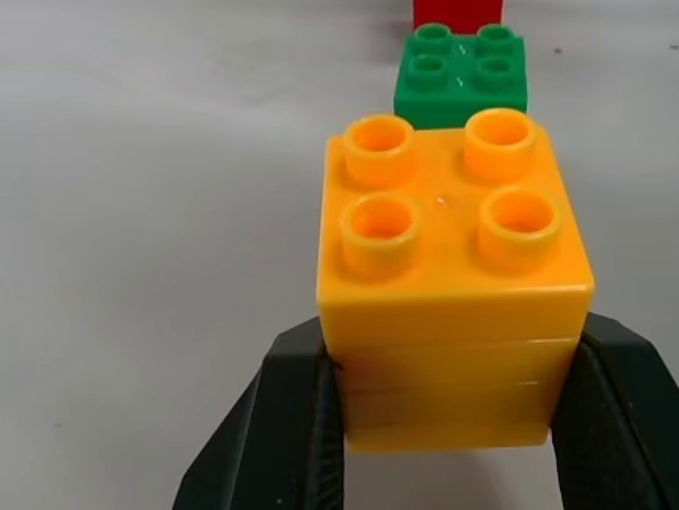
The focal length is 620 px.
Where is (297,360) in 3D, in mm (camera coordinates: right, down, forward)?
(-5, 13, 78)

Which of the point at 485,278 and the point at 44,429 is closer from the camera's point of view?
the point at 485,278

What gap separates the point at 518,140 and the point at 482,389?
1.41 inches

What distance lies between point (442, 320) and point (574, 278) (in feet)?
0.054

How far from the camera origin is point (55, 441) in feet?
0.438

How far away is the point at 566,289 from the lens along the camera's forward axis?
7.1cm

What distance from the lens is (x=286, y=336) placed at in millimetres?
86

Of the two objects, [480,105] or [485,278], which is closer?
[485,278]

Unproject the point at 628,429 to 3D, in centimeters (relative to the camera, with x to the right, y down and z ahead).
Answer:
(3.1, 1.8, 6.2)

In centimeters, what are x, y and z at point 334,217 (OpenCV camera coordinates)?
(-0.1, -0.5, 8.4)

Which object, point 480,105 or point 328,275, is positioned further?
point 480,105

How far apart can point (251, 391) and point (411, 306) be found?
0.072 ft

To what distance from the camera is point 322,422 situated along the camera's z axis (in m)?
0.069

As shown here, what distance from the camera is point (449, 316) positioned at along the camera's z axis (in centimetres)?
7.4

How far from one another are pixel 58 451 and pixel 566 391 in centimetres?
10.6

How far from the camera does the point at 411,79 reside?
15.9cm

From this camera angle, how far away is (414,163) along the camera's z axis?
88 millimetres

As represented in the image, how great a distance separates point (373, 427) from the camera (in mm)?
90

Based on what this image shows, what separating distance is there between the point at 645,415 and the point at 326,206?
48mm

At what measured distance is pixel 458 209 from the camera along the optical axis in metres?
0.082
